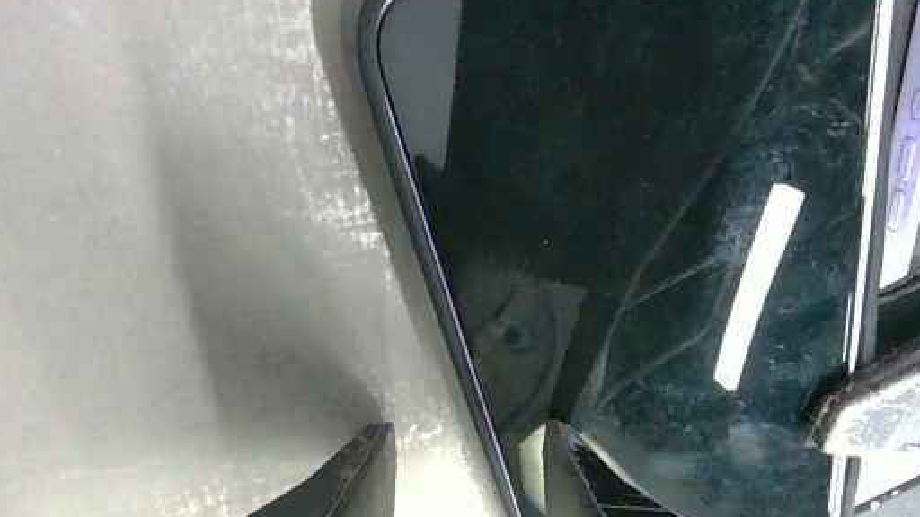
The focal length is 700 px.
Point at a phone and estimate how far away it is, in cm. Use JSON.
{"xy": [626, 108], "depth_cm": 10.8}
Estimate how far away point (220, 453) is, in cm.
13.3
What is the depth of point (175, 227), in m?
0.111
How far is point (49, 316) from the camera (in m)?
0.109
